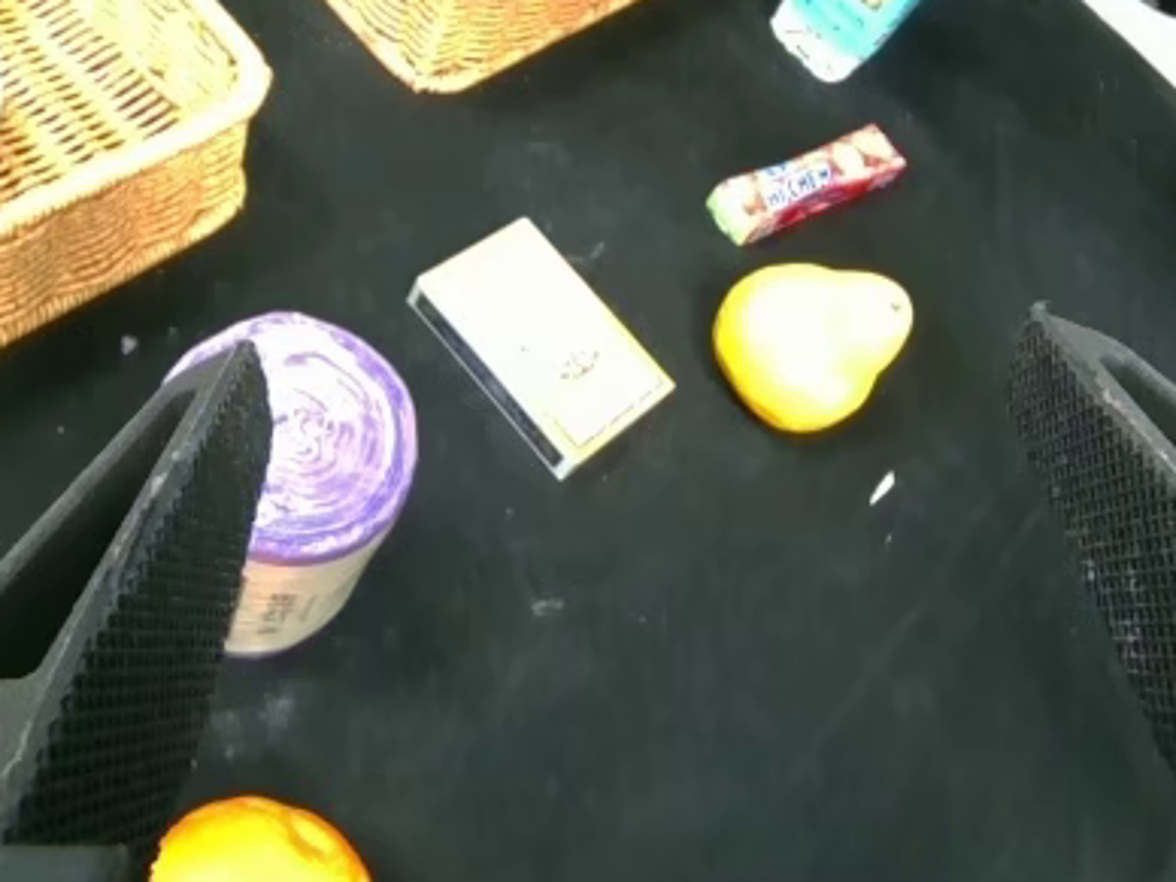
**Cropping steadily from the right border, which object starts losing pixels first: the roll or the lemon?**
the lemon

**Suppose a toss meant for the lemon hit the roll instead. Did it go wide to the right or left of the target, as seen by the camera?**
left

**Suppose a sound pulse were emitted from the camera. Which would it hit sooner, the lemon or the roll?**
the roll

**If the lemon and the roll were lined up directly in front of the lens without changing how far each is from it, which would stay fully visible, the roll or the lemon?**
the roll

